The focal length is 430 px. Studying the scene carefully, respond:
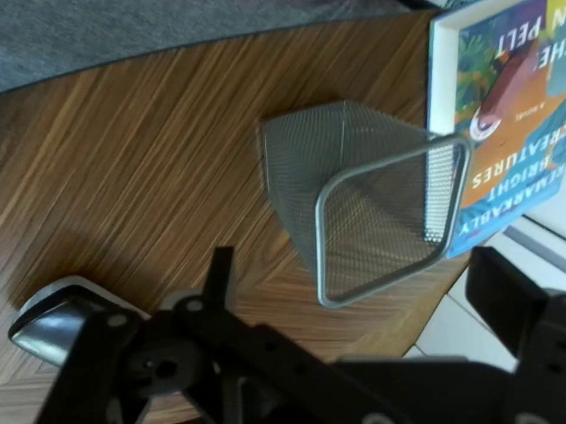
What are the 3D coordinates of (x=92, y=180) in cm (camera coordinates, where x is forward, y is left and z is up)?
(26.2, 11.6, 1.9)

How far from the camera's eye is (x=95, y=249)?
29.0cm

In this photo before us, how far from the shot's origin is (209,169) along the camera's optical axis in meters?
0.295

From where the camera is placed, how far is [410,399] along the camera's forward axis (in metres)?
0.085

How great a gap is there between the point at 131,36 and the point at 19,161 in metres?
0.528

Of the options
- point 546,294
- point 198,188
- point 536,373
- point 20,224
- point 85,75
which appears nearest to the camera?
point 536,373

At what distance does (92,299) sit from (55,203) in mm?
69

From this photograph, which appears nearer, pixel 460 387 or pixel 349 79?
pixel 460 387

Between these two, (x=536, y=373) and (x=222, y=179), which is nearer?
(x=536, y=373)

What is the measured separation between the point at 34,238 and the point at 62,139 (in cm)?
6.9

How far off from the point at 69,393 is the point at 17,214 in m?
0.208

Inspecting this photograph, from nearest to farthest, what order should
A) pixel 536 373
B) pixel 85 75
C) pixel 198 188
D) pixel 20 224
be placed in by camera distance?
pixel 536 373 → pixel 85 75 → pixel 20 224 → pixel 198 188

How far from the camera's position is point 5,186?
0.789 feet

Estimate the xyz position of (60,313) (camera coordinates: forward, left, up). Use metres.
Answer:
(0.271, 0.142, -0.065)

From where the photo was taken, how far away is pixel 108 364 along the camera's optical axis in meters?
0.091

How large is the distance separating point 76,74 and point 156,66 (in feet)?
0.138

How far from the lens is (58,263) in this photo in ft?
0.927

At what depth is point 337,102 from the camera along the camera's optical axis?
31.1cm

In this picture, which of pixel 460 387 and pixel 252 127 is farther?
pixel 252 127

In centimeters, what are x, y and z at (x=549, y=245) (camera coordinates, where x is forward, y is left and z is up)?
(167.1, -101.2, -12.7)

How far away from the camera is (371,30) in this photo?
0.957 ft

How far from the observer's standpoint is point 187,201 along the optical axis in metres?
0.302

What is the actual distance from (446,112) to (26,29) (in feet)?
1.944
